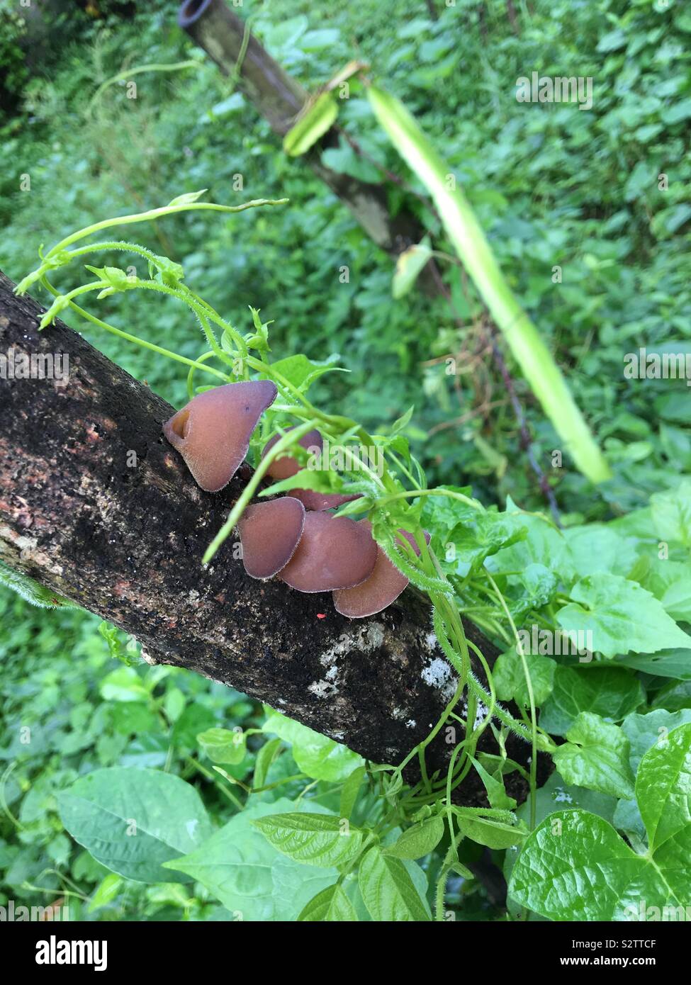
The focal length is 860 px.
Any idea how far the green leaf at (254,869) is from the mushroom cap at (219,429)? Report lengths in inches. -> 10.2 inches
How wide is the green leaf at (254,869), for grasping purposes? Report lengths in inches. -> 3.0 inches
Work out whether the mushroom cap at (219,429) or the green leaf at (254,869) is the more distant one. -> The green leaf
